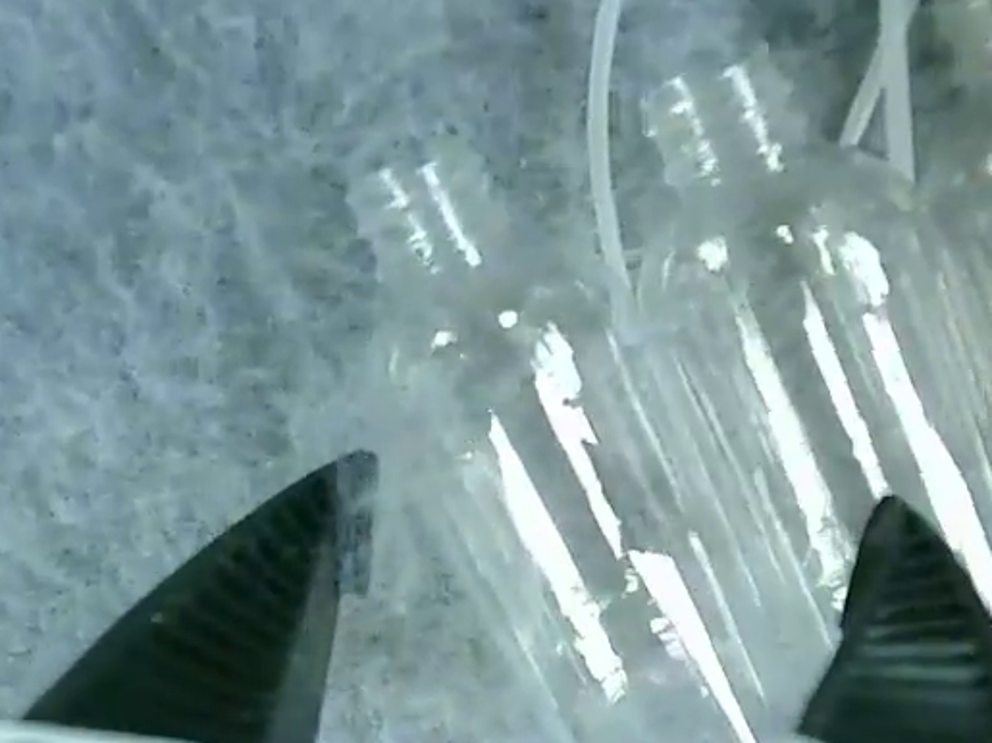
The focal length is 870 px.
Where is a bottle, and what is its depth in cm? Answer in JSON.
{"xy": [513, 459], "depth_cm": 13.9}
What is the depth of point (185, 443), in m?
0.14
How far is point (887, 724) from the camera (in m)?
0.08
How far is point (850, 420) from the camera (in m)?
0.14
